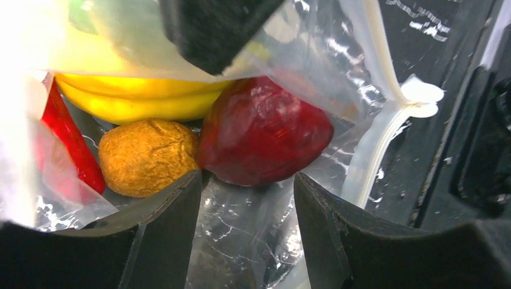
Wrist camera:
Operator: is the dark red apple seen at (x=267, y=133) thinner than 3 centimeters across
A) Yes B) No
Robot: B
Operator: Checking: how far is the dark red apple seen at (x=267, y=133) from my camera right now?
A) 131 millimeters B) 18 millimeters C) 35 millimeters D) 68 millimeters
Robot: A
